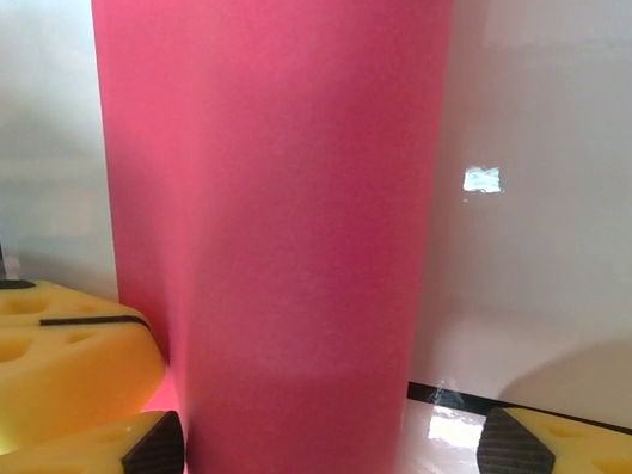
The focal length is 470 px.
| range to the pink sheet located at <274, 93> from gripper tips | 6.4 centimeters |
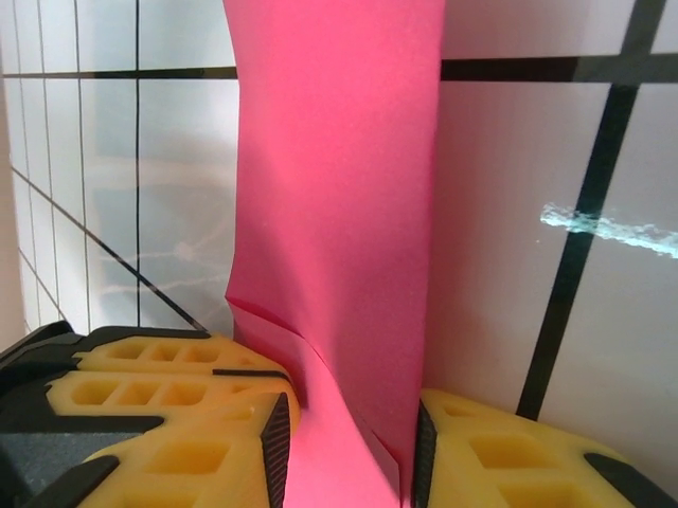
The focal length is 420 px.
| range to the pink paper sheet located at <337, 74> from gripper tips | 7.5 centimeters |
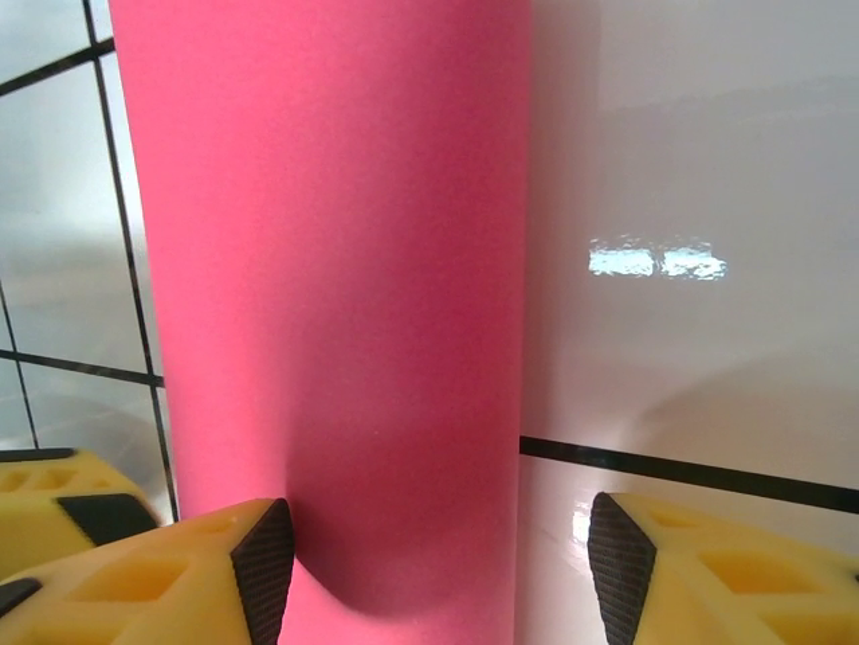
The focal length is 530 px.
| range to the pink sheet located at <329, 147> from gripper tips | 6.5 centimeters |
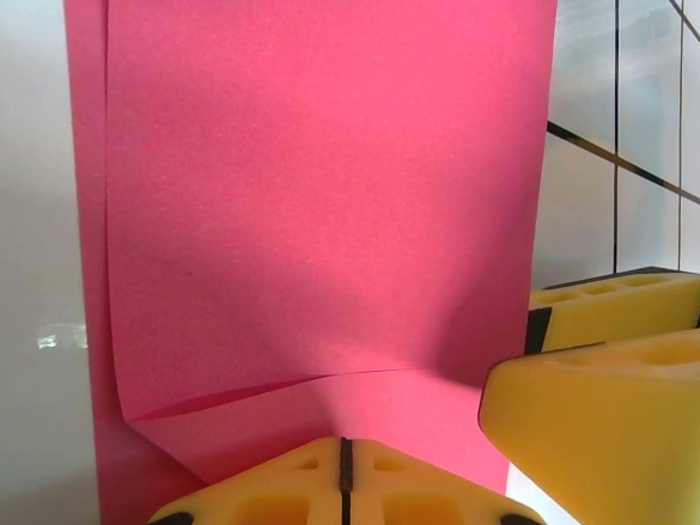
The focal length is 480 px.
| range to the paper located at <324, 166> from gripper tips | 5.9 centimeters |
